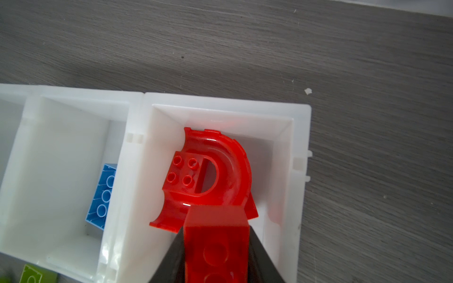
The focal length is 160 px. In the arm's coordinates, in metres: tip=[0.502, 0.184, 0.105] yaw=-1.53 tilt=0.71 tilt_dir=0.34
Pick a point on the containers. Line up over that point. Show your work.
Containers: at (220, 100)
Going straight down, the gripper lands at: (215, 232)
Offset right in the picture ≈ 0.003 m
Offset up in the picture ≈ 0.079 m
Picture right, in the arm's axes = (cos(yaw), sin(yaw)) = (cos(-1.53), sin(-1.53)) = (0.041, -0.999)
Picture up, in the arm's axes = (-sin(yaw), cos(yaw)) = (0.999, 0.041)
Move = offset right × picture right + offset up × picture up = 0.003 × (0.041, -0.999) + 0.079 × (0.999, 0.041) = (0.079, 0.000) m
New position = tip + move = (0.502, 0.184) + (0.079, 0.000) = (0.581, 0.184) m
Length of the move = √(0.079² + 0.000²) = 0.079 m
Lined up already (within 0.02 m)? 0.079 ≥ 0.02, so no
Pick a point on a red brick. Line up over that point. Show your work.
Red brick: at (217, 247)
Going straight down, the gripper lands at: (215, 232)
Offset right in the picture ≈ 0.006 m
Offset up in the picture ≈ 0.000 m
Picture right, in the arm's axes = (cos(yaw), sin(yaw)) = (cos(-1.53), sin(-1.53)) = (0.041, -0.999)
Picture up, in the arm's axes = (-sin(yaw), cos(yaw)) = (0.999, 0.041)
Move = offset right × picture right + offset up × picture up = 0.006 × (0.041, -0.999) + 0.000 × (0.999, 0.041) = (0.000, -0.006) m
New position = tip + move = (0.502, 0.184) + (0.000, -0.006) = (0.502, 0.178) m
Length of the move = √(0.000² + (-0.006)²) = 0.006 m
Lined up already (within 0.02 m)? 0.006 < 0.02, so yes
